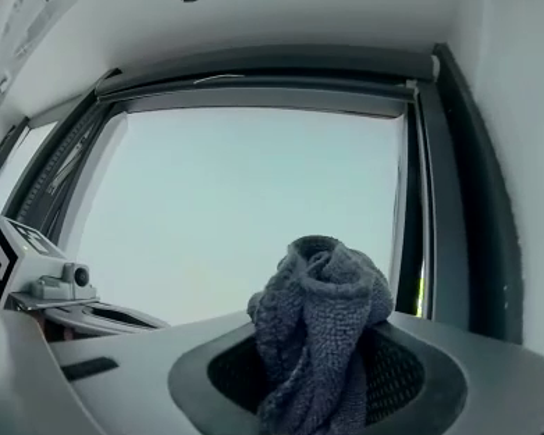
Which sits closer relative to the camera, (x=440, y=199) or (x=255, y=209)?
(x=440, y=199)

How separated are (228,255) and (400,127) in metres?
0.38

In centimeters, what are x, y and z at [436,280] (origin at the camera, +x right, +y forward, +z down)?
(12.7, 13.1, 5.3)

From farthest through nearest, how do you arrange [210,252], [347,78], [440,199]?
1. [210,252]
2. [347,78]
3. [440,199]

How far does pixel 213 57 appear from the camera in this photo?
0.35 metres

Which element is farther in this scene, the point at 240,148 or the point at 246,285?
the point at 240,148

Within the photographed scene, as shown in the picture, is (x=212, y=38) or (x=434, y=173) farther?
(x=212, y=38)

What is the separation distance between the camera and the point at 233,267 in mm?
343

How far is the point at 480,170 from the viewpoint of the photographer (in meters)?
0.13

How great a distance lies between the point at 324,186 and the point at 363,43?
0.30 m

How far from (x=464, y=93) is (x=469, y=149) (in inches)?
3.70

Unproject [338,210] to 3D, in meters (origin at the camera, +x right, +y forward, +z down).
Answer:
(0.105, 0.320, -0.011)

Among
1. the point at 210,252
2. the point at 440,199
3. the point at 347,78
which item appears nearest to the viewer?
the point at 440,199

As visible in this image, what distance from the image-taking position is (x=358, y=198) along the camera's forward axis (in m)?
0.32

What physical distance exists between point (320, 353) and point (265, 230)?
27.7cm

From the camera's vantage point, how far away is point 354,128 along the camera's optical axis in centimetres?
35.3

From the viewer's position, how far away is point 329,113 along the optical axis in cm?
37.6

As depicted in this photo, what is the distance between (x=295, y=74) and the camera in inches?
11.73

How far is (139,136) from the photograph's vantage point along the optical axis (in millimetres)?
512

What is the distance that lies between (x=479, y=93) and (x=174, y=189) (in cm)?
52.7

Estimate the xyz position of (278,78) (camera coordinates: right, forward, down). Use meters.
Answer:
(0.002, 0.306, -0.226)

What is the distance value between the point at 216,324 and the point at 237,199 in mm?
304

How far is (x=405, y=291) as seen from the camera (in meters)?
0.21
